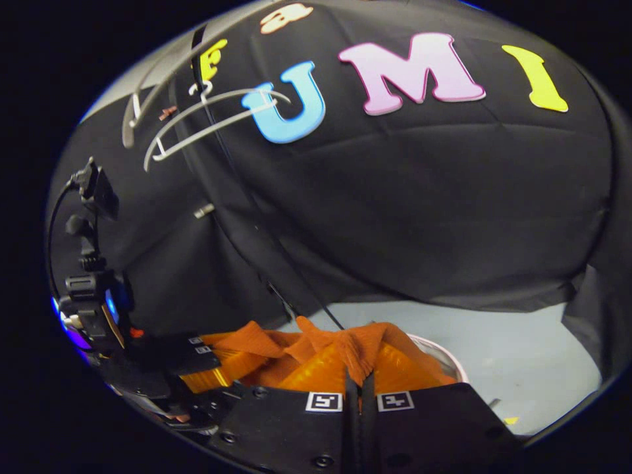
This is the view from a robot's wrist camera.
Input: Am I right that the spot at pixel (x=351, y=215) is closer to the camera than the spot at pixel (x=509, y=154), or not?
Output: No
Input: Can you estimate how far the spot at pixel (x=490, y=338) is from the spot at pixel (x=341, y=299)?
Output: 83.4 centimetres
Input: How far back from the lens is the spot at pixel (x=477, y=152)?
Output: 39.6 centimetres
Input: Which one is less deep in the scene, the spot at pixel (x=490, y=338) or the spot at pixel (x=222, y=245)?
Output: The spot at pixel (x=490, y=338)
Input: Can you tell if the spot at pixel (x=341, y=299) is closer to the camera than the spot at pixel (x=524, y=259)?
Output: No
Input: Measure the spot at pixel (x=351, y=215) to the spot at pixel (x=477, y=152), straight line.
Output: 46.6 centimetres
